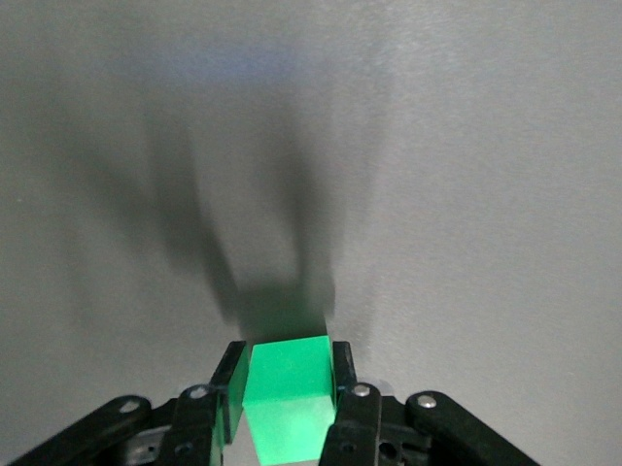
From this vantage point, how far off is point (326, 67)?
a: 27.2 cm
b: 13.0 cm
b: 13.0 cm

Please tell me the depth of point (52, 364) as seen from the camera.
a: 30.0 cm
b: 17.4 cm
b: 17.4 cm

7 cm: is point (552, 118) farther than that from the camera?
a: No
b: Yes
b: Yes

What is the direct line distance between point (469, 124) and point (572, 200)?
a: 2.8 cm
b: 5.7 cm
b: 5.7 cm

So how far away from us is point (469, 124) in this picture?
a: 83.8 cm
b: 14.0 cm
c: 25.4 cm
d: 46.1 cm
b: 14.0 cm

What's farther from the viewpoint: point (539, 297) or point (235, 398)?
a: point (539, 297)
b: point (235, 398)
a: point (539, 297)

how far is point (539, 297) from point (52, 364) in real life
a: 22.7 cm
b: 15.4 cm
c: 49.1 cm
d: 33.4 cm
a: 22.7 cm

